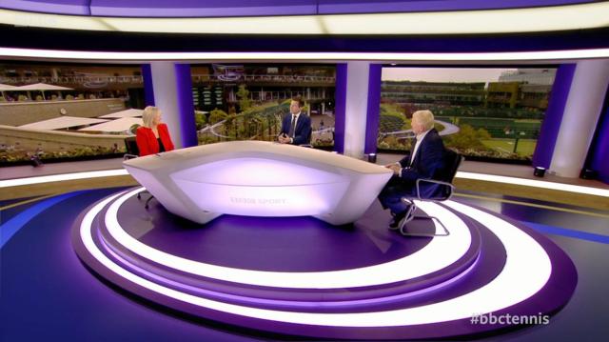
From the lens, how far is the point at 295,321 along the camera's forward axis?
199 cm

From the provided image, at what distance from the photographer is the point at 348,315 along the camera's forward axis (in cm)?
204

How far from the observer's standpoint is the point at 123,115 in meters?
6.91

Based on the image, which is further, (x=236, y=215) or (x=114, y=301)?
(x=236, y=215)

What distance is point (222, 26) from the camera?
3895mm

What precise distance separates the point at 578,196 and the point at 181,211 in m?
6.31

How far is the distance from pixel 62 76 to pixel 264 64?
4.48m

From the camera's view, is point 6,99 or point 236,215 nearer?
point 236,215

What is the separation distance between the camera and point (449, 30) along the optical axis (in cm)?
365

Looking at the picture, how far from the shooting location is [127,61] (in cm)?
589

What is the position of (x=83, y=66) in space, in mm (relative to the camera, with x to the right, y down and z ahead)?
(-4968, -2350, 6441)

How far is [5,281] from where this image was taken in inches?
99.7

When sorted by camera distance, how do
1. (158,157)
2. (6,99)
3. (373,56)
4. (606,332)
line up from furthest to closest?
(6,99)
(373,56)
(158,157)
(606,332)

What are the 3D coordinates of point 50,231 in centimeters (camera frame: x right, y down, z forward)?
(-311, 74, 352)

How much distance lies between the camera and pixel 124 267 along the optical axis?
2594mm

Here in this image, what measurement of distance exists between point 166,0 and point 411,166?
3.42 metres

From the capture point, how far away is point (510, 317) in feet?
6.78

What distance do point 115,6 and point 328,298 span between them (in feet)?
12.8

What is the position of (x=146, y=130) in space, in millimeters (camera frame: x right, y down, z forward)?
(-2088, -539, 3781)

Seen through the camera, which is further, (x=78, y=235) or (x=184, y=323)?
(x=78, y=235)

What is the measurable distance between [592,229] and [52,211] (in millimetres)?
7410

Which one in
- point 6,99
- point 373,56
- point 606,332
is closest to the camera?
point 606,332

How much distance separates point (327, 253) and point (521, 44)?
3.42m
